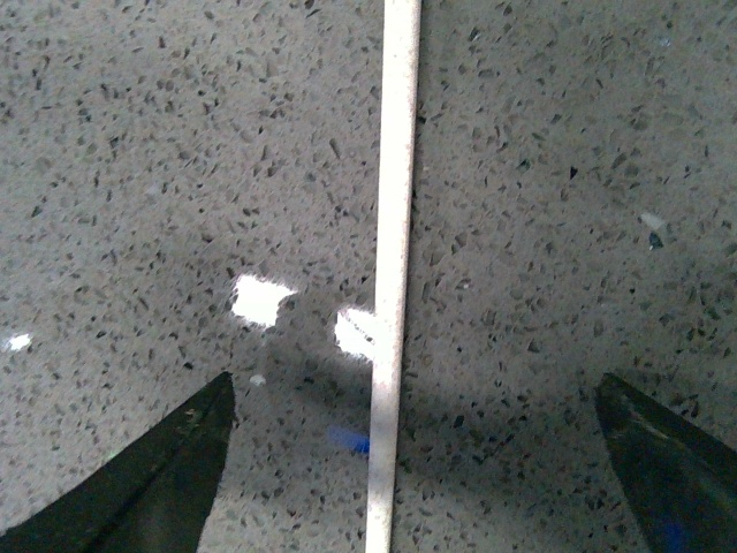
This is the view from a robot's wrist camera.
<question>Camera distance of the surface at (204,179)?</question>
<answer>108 mm</answer>
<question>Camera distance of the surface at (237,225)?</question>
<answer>108 mm</answer>
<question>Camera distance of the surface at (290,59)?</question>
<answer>101 mm</answer>
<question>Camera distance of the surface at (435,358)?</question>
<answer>105 mm</answer>
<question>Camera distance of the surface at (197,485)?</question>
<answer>80 mm</answer>
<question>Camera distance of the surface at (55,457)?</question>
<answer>127 mm</answer>
